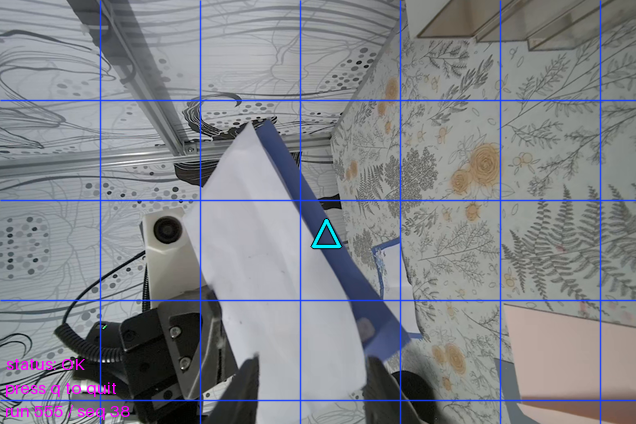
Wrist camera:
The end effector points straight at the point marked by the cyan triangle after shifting 6 millimeters to the right and 29 millimeters up.
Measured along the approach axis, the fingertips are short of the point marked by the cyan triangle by 40 millimeters.
